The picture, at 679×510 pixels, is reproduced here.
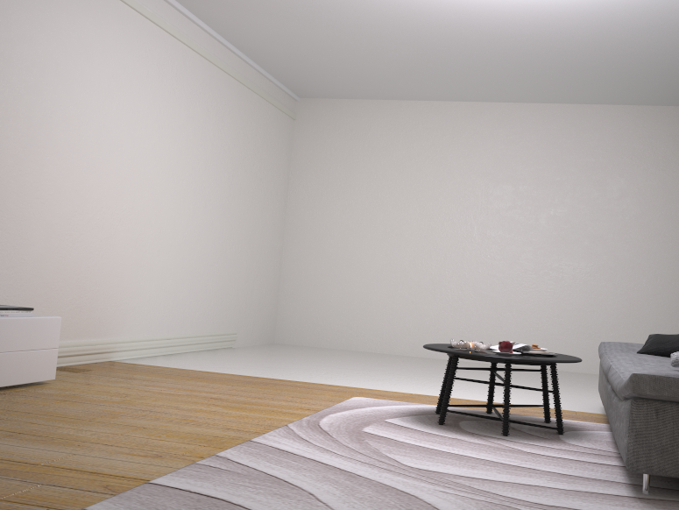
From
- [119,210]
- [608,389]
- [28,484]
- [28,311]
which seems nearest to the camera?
[28,484]

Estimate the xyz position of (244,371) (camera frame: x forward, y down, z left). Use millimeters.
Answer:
(6643, 980, 794)

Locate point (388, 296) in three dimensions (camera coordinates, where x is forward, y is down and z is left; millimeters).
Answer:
(9709, 521, -617)

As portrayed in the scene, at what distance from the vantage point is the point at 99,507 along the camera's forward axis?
2.44 m

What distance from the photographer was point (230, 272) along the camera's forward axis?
8689mm

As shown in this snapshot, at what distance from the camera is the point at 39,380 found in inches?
194

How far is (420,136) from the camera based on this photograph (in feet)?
31.9

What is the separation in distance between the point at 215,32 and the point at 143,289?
270cm

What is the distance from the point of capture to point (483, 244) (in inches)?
371

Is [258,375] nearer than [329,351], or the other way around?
[258,375]

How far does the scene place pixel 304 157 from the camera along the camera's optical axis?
1016 cm

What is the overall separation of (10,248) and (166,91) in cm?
234

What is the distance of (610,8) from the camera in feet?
20.3

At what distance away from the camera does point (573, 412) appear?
5.41m

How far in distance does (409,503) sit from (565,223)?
7.01m

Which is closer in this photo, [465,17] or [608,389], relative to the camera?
[608,389]

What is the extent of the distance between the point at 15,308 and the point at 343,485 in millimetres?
2709

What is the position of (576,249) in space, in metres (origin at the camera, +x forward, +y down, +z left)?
(9.09, -0.07, -2.82)

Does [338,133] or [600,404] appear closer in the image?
[600,404]

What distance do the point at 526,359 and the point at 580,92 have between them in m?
5.45

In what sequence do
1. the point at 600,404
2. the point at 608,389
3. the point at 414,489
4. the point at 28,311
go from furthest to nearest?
1. the point at 600,404
2. the point at 28,311
3. the point at 608,389
4. the point at 414,489

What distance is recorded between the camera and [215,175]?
26.8ft

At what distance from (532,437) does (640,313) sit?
5.26 meters
